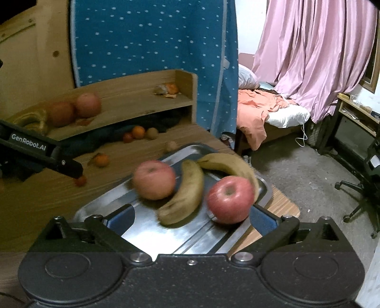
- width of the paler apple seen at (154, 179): 67mm
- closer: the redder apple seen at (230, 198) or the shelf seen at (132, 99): the redder apple
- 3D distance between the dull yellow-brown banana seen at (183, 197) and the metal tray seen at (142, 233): 82mm
